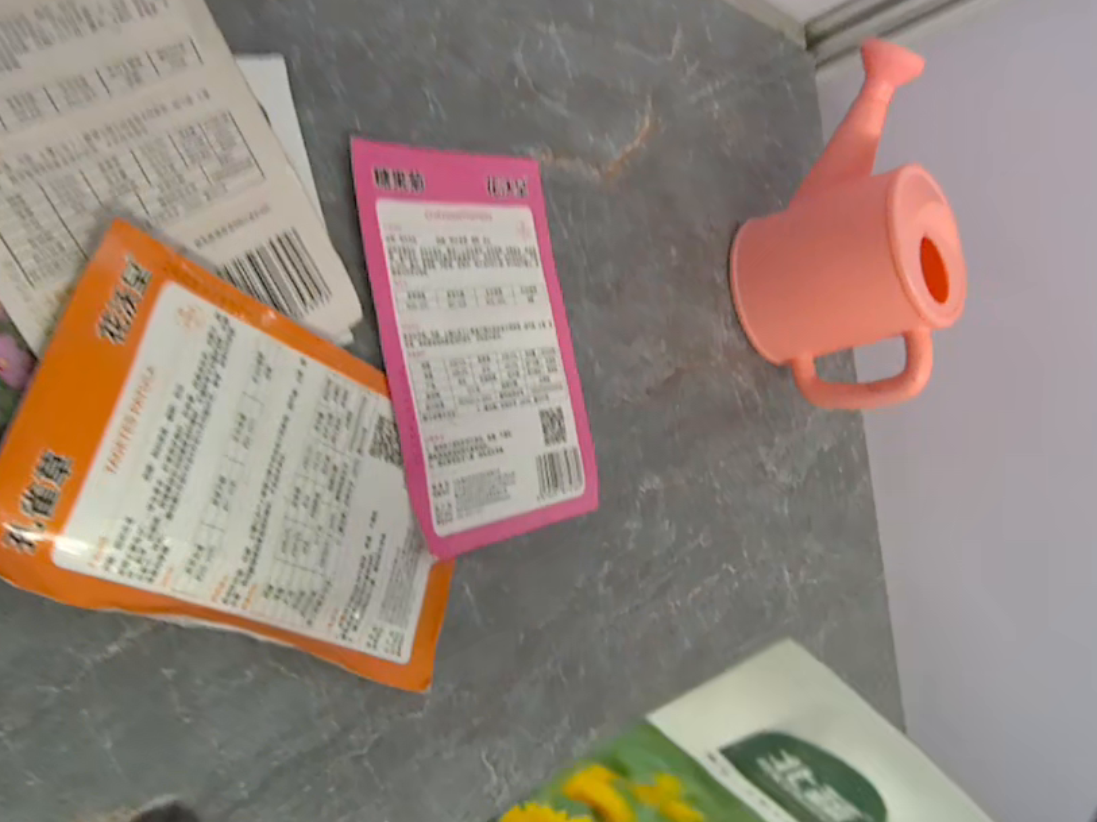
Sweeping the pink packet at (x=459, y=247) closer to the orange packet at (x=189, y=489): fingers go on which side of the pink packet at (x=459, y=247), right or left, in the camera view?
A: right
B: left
A: right
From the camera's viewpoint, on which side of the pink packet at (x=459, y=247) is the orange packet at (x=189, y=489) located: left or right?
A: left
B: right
A: left
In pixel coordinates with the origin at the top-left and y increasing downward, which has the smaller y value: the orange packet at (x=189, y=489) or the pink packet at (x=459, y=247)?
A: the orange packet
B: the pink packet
B: the pink packet
